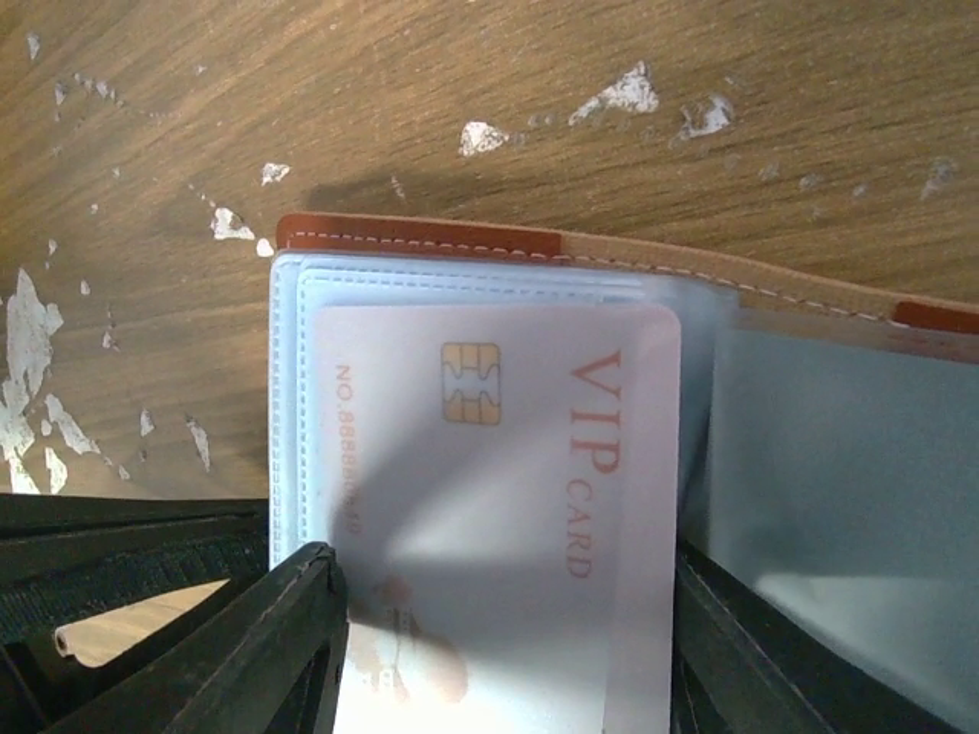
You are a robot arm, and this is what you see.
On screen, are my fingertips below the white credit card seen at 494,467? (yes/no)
Yes
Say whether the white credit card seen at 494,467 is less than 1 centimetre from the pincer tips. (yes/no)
No
